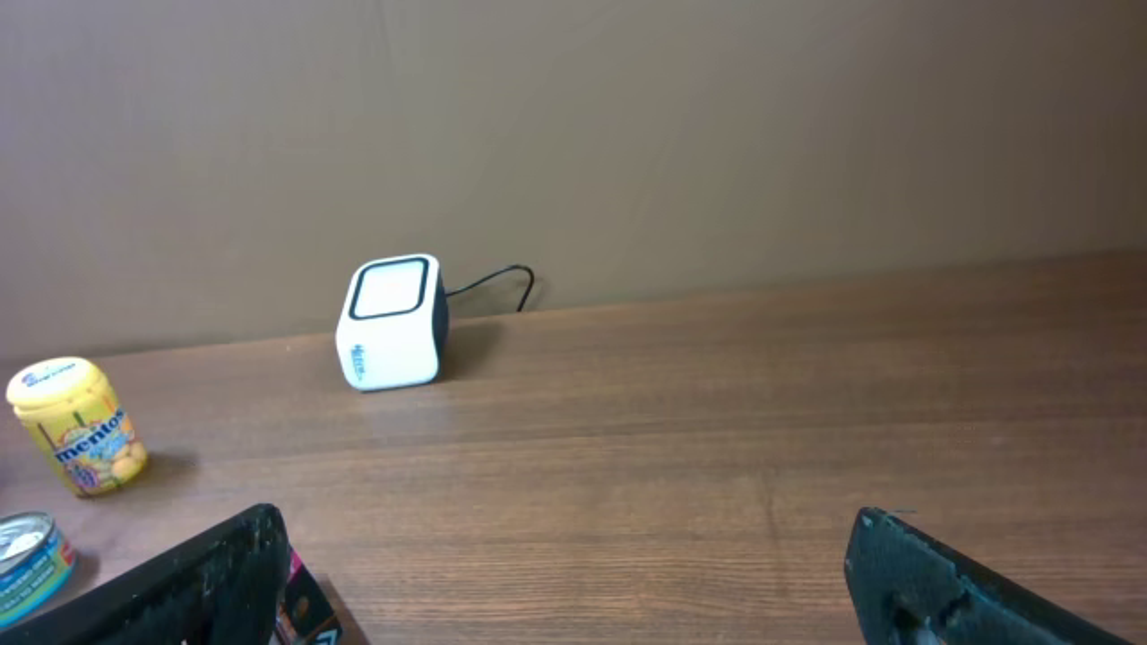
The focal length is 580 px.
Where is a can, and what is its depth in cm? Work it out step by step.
Location: (61, 395)
Opposite edges: (39, 365), (122, 484)
Span in the image = √((122 - 39)² + (484 - 365)²) = 145 px
Actual span ≈ 10.8 cm
Distance from the camera = focal length · actual span / span in the image = 580 · 10.8 / 145 = 43.2 cm
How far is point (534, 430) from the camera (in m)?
0.45
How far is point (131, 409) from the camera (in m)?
0.58
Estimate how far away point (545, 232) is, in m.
0.62
